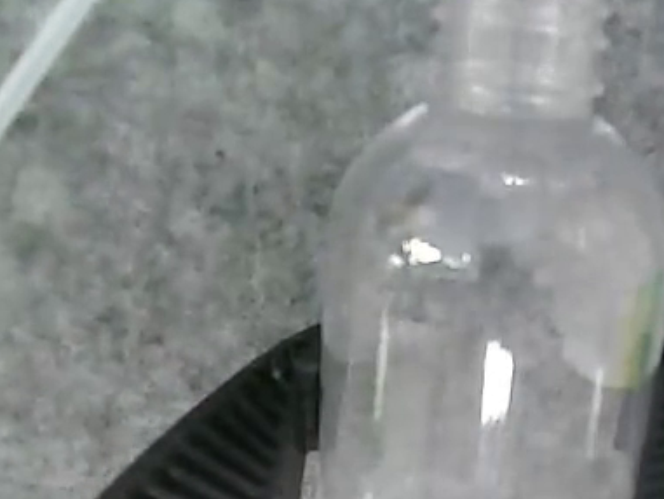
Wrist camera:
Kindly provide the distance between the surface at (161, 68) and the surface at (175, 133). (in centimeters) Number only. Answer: 0.9
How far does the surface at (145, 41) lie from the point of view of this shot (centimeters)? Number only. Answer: 10.9
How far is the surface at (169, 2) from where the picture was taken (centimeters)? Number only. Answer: 10.8
